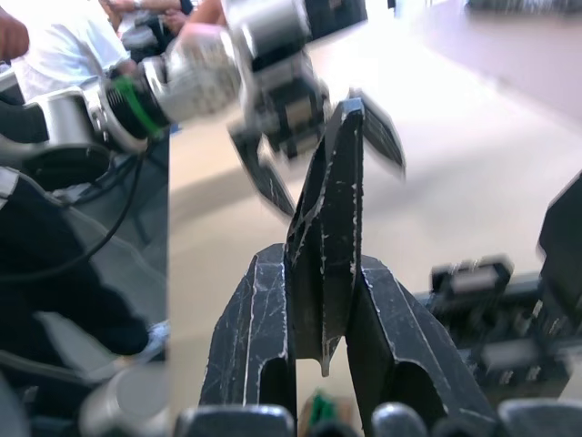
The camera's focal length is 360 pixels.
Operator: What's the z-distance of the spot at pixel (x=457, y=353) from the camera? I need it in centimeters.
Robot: About 6.0 cm from the camera.
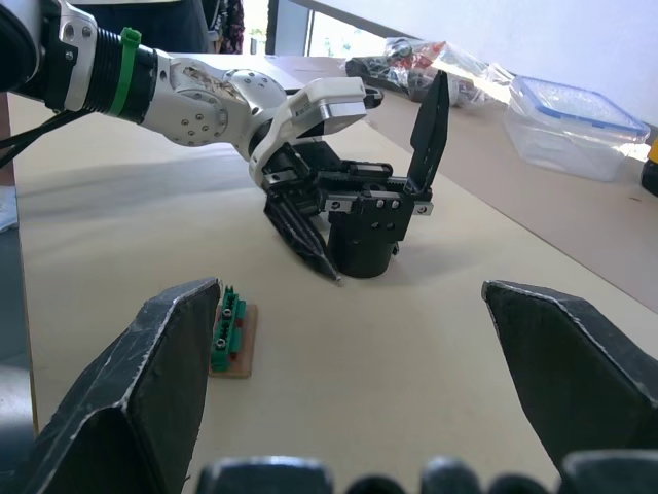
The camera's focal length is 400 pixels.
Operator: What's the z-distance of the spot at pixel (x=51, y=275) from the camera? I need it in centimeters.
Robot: About 24.1 cm from the camera.
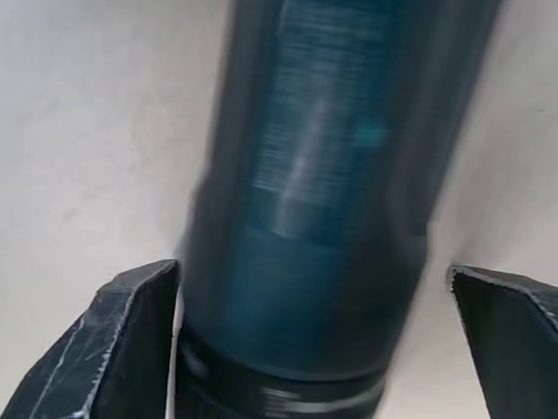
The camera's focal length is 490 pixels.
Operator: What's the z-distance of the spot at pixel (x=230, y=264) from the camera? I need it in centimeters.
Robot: About 7.5 cm from the camera.
